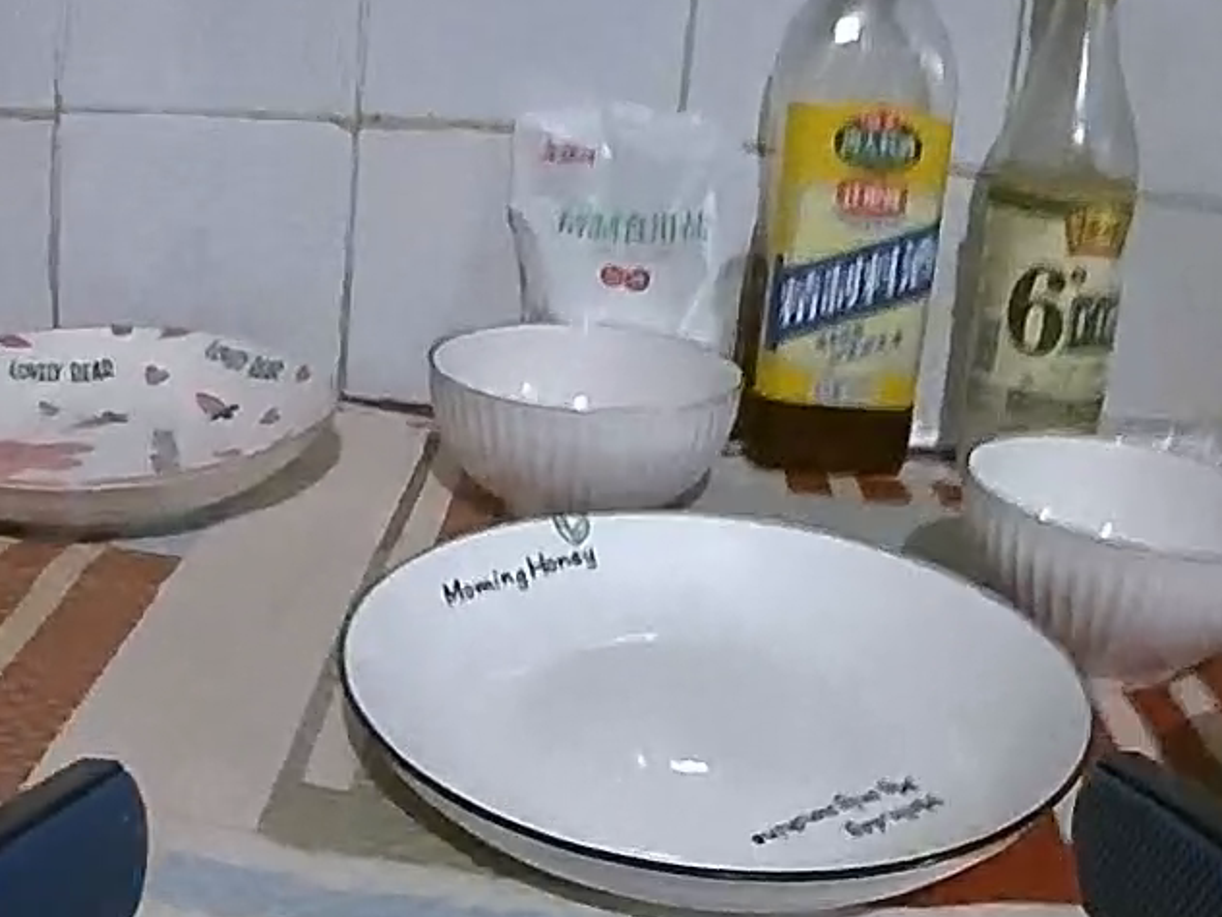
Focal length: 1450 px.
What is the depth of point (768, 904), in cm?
30.6
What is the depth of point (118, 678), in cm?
41.2
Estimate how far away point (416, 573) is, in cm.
42.7
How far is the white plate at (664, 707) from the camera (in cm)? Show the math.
Actual size ≈ 19.4 cm
Opposite edges: (345, 684), (1085, 745)
Size in the image = √((1085 - 345)² + (745 - 684)²) = 743 px
Depth = focal length · actual size / size in the image = 1450 · 19.4 / 743 = 37.9 cm
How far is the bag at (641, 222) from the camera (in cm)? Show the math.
Actual size ≈ 10.7 cm
Opposite edges: (510, 204), (740, 236)
Size in the image = √((740 - 510)² + (236 - 204)²) = 232 px
Depth = focal length · actual size / size in the image = 1450 · 10.7 / 232 = 66.9 cm
